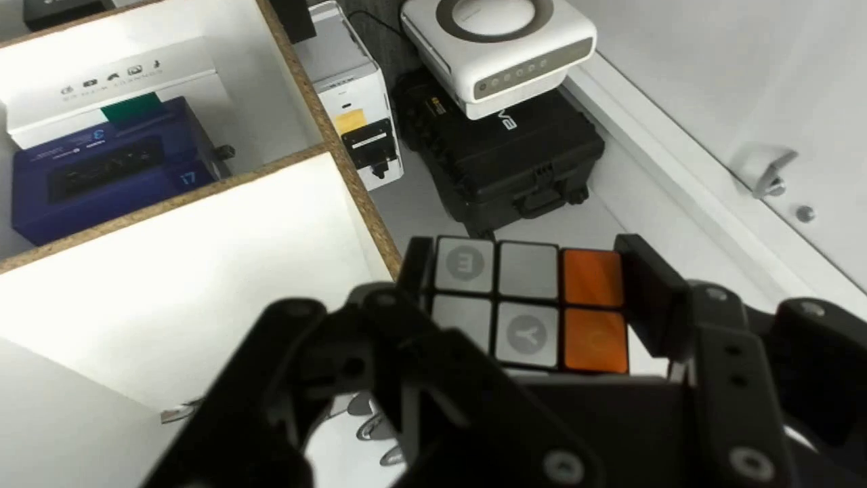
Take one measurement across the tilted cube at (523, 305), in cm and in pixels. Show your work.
Actual span ≈ 5.8 cm
Opposite edges: (431, 299), (621, 313)
Apparent span = √((621 − 431)² + (313 − 299)²) = 191 px
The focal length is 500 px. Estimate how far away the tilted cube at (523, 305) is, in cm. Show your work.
Depth = focal length × actual span ÷ apparent span = 500 × 5.8 ÷ 191 = 15.2 cm
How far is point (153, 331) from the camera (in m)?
0.445
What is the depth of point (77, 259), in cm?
34.9
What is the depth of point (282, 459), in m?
0.077
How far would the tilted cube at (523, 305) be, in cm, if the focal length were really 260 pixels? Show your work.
Depth = focal length × actual span ÷ apparent span = 260 × 5.8 ÷ 191 = 7.9 cm
